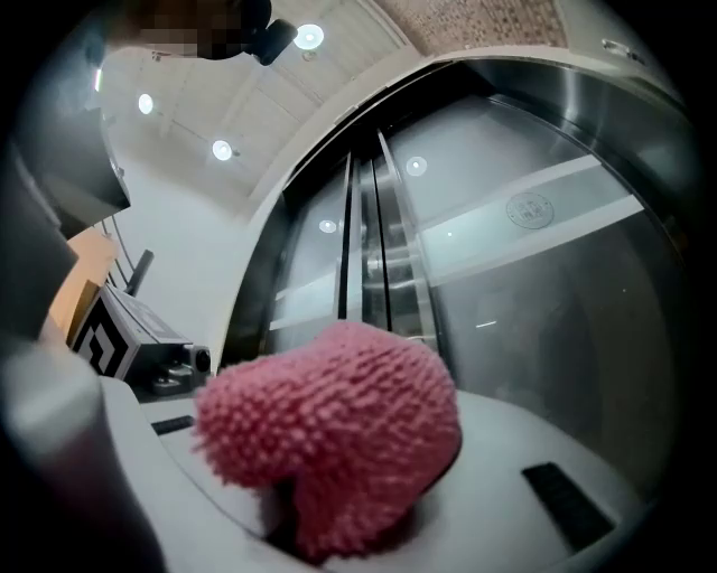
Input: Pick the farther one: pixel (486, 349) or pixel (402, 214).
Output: pixel (402, 214)
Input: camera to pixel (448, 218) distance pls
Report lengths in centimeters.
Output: approximately 45.6 cm
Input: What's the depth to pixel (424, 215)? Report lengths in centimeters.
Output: approximately 52.3 cm
